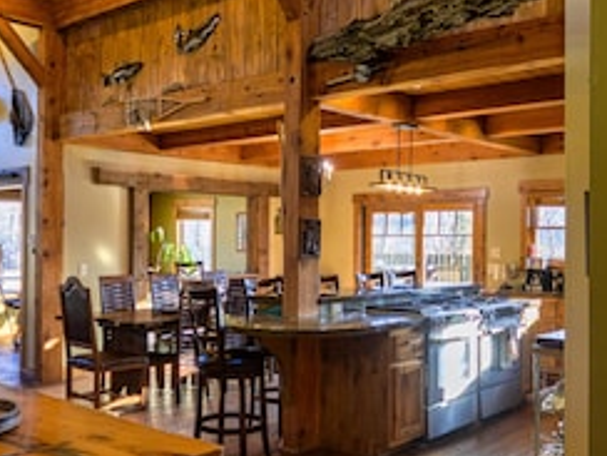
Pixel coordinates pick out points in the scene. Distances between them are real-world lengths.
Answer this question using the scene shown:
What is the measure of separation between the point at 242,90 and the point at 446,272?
199 inches

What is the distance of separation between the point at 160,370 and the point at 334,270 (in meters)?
4.48

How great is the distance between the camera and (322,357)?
4.86m

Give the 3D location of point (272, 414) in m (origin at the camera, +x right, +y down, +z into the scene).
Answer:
(-0.25, 1.48, 5.75)

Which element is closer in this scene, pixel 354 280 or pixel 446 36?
pixel 446 36

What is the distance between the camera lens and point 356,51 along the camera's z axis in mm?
4428

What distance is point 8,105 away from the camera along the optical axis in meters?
7.46

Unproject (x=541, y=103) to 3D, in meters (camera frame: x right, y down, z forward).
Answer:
(1.89, -1.00, 5.76)

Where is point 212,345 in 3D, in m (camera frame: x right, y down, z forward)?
(-0.70, 0.89, 5.52)

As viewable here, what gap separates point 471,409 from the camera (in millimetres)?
5459

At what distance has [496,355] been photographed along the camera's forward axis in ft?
19.0

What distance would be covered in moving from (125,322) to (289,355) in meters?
1.64

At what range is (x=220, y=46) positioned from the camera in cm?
558

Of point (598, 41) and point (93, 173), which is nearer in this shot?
point (598, 41)

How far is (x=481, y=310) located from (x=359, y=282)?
3668mm

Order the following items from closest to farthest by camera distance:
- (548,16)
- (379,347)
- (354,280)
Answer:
(548,16) < (379,347) < (354,280)

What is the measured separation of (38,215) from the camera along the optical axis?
22.9 ft

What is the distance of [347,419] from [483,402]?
1400mm

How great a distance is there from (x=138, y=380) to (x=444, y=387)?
8.61ft

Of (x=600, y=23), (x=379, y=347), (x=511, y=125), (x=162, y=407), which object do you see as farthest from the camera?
(x=511, y=125)

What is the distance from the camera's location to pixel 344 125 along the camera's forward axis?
7.44 meters

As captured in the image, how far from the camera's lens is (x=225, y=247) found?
10021 mm
